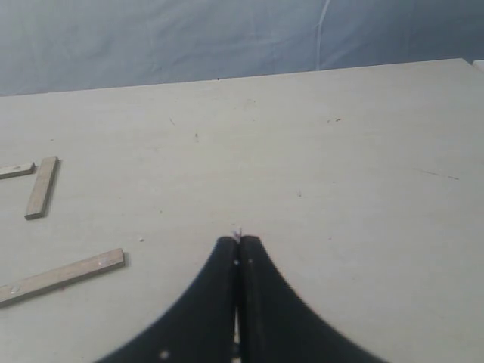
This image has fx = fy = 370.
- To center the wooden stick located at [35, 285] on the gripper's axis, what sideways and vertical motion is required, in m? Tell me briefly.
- Move 0.18m left and 0.14m down.
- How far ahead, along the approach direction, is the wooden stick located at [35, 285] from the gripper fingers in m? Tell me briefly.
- About 0.17m along the axis.
